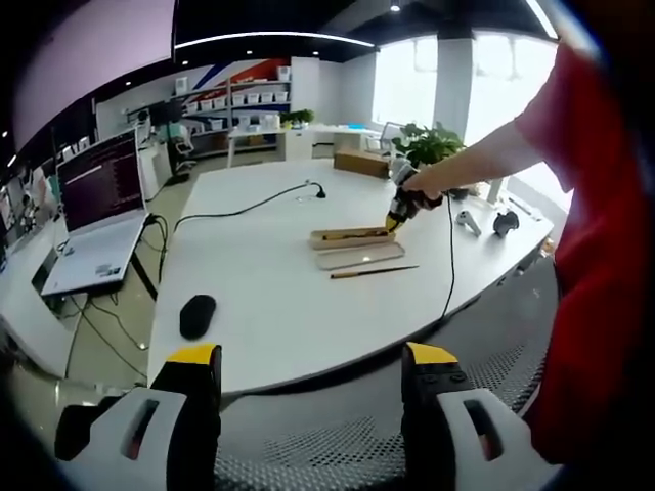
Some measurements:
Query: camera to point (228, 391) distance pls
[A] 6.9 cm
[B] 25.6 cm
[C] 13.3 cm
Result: [B] 25.6 cm
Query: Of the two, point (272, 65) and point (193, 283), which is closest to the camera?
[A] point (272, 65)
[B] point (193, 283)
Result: [B] point (193, 283)
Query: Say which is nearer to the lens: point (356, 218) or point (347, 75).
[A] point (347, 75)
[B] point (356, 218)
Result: [B] point (356, 218)
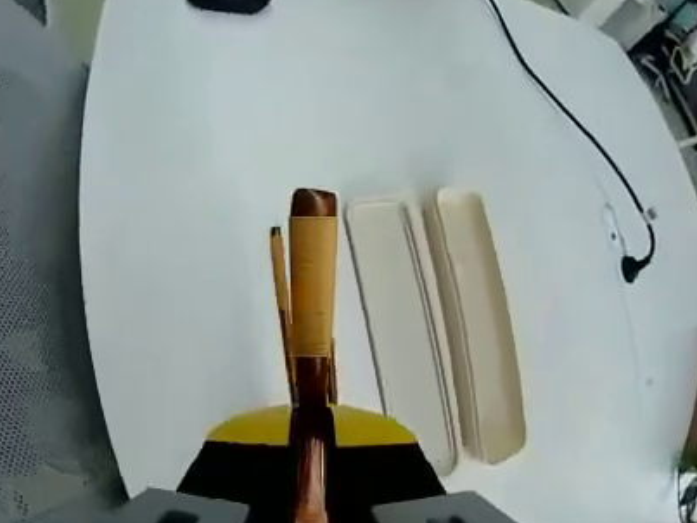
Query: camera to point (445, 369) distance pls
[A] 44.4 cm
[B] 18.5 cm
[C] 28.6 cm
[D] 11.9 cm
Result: [C] 28.6 cm
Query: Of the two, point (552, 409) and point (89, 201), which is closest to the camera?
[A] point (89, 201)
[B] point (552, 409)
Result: [A] point (89, 201)
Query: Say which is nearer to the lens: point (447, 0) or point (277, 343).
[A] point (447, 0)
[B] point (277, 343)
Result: [B] point (277, 343)
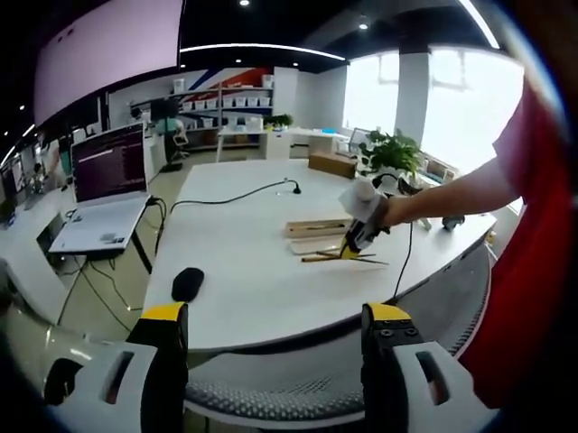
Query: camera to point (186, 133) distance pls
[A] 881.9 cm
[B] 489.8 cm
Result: [B] 489.8 cm
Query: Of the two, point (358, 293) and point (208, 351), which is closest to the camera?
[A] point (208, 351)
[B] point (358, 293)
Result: [A] point (208, 351)
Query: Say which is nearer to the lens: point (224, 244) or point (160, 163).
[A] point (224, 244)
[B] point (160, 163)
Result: [A] point (224, 244)
